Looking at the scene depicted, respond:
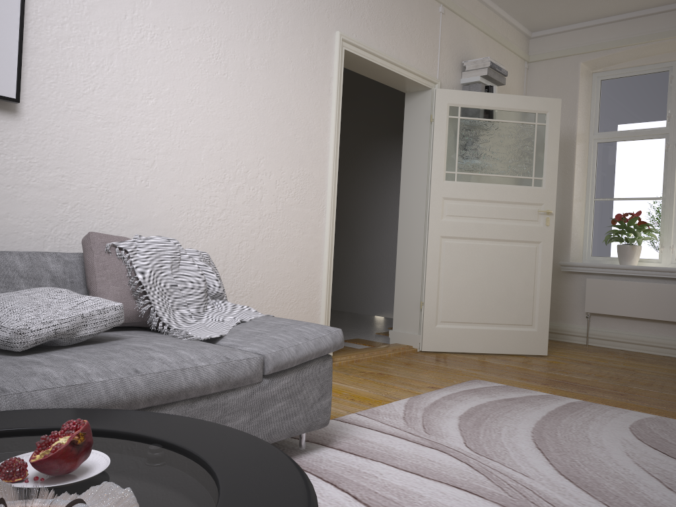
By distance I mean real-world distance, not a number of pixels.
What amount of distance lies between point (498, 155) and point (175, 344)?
3.55 meters

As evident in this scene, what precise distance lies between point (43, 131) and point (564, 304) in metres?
4.94

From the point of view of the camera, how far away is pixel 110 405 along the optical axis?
5.24 ft

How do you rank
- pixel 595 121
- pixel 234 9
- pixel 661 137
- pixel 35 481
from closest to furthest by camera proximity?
pixel 35 481
pixel 234 9
pixel 661 137
pixel 595 121

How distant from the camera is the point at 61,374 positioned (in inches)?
62.0

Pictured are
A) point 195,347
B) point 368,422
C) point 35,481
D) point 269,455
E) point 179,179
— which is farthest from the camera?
point 179,179

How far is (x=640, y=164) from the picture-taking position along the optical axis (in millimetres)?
5890

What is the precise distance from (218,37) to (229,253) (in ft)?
3.90

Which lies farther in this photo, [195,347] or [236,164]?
[236,164]

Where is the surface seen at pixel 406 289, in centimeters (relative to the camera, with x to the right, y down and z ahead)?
(38, 30, 495)

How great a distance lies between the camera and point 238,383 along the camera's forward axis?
1945mm

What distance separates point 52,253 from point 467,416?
6.65 ft

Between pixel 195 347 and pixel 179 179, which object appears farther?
pixel 179 179

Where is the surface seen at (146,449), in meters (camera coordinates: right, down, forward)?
(-0.39, 0.35, 1.06)

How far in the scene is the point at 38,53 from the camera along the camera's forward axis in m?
2.50

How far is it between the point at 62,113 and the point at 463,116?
10.3 feet

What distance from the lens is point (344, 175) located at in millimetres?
7872

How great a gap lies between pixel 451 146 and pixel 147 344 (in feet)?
11.2

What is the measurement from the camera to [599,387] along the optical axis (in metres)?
3.84

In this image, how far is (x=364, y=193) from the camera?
7.64 m

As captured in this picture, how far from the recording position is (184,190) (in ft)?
10.1

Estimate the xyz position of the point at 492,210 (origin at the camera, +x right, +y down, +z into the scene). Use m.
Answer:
(1.09, -0.36, 4.85)

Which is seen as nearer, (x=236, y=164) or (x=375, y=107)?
(x=236, y=164)
